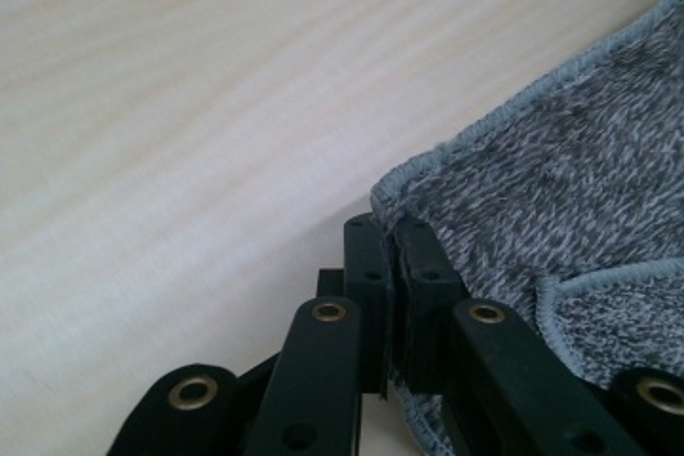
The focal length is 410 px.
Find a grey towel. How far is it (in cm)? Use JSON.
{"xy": [593, 179], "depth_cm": 16.1}
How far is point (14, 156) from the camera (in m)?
0.145
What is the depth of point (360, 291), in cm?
8.2
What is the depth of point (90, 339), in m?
0.122
